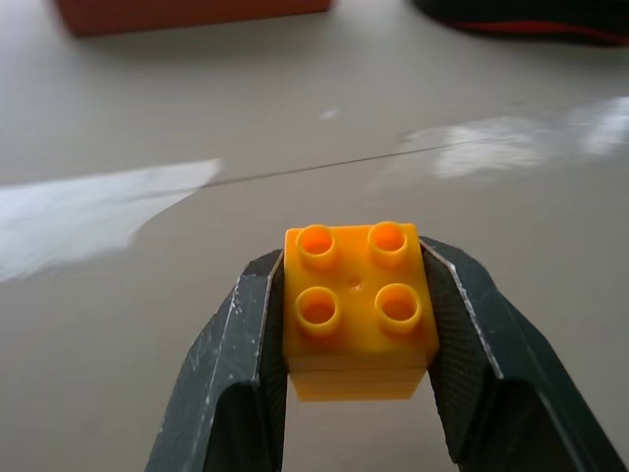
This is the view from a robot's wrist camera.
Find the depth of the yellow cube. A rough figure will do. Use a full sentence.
Relative to the camera, the yellow cube sits at a depth of 82 mm.
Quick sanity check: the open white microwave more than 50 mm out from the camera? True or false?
The camera can't see the open white microwave from here.
